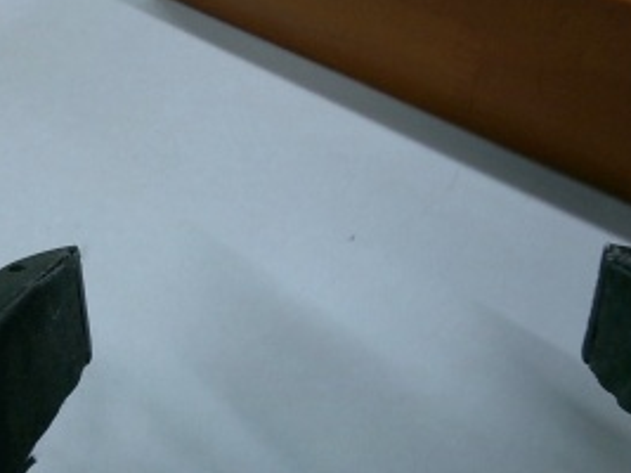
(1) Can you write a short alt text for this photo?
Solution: An open gripper's dark fingers over a bare, pale surface with a brown edge at the top right.
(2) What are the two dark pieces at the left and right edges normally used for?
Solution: They are gripper fingers, used for grasping and holding objects.
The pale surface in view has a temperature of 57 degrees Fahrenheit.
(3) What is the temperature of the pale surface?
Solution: 57 degrees Fahrenheit
(4) Can you tell how far the spot seen at (x=542, y=74) is from the camera?
Solution: Roughly 11.9 cm.
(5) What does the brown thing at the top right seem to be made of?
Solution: Possibly wood
